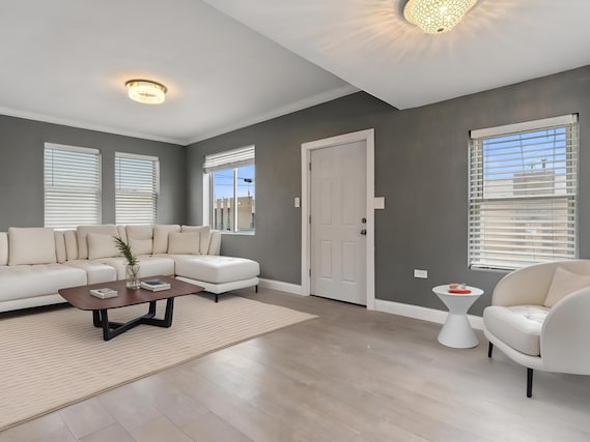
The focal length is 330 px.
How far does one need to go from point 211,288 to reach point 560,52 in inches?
157

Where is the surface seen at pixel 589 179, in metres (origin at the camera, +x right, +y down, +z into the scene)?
(2.26, -0.32, 2.58)

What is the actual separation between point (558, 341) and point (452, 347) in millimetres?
941

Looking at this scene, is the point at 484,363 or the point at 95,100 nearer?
the point at 484,363

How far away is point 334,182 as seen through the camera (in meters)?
4.21

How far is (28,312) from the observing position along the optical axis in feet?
11.9

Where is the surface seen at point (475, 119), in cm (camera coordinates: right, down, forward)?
(167, -94, 310)

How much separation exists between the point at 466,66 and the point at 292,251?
294 cm

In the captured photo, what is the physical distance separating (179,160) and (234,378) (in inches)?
205

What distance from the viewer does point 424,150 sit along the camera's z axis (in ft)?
11.2

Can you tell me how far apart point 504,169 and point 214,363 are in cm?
294

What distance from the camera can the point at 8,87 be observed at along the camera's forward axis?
12.4 feet

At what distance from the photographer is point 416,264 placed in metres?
3.47

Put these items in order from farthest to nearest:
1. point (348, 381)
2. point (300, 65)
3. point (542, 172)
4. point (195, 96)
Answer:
point (195, 96) > point (300, 65) > point (542, 172) > point (348, 381)

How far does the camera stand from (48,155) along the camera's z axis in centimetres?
494

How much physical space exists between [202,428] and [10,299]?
299cm

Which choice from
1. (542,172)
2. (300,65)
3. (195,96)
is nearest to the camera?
(542,172)

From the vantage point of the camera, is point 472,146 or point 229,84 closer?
point 472,146

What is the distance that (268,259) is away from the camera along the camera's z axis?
16.3 ft

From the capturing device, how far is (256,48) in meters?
2.94

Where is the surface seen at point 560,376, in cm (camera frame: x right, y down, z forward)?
(173, 102, 220)

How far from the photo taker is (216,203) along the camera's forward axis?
608 cm

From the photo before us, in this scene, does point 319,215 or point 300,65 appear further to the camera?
point 319,215
